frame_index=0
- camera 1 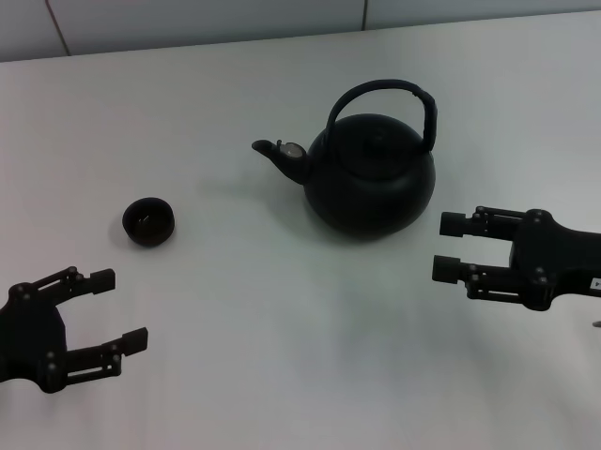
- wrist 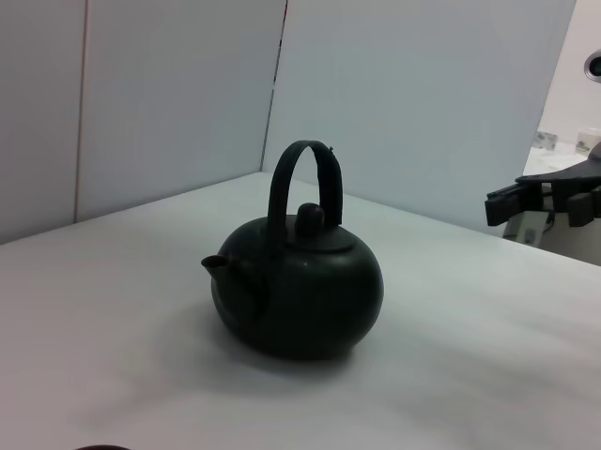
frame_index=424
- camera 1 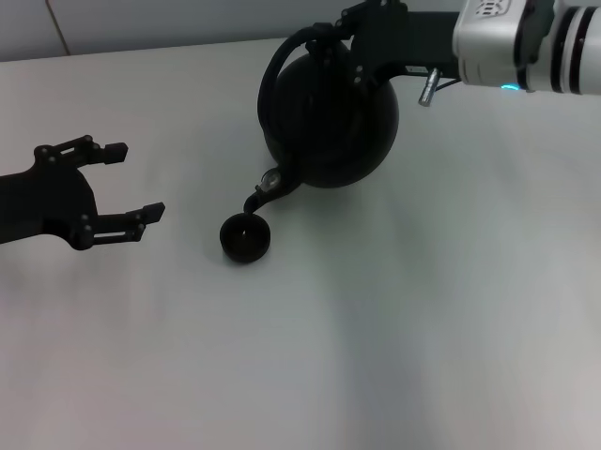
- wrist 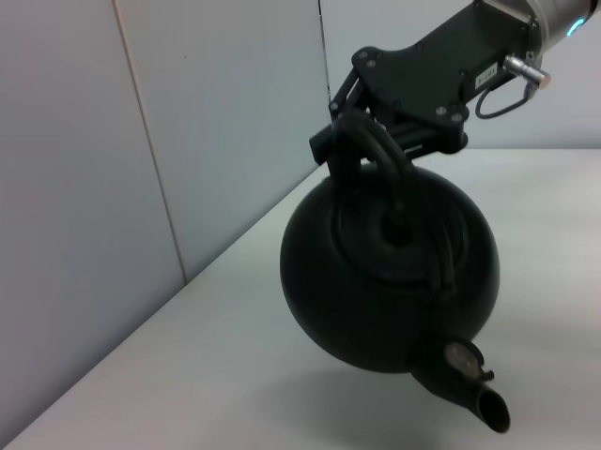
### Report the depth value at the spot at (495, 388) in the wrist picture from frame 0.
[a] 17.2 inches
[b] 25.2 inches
a

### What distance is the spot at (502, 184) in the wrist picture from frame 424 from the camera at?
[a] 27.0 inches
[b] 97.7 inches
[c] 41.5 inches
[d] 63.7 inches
a

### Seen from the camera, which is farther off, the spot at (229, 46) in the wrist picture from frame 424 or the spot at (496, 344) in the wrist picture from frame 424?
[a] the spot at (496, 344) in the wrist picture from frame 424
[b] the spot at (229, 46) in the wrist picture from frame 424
b

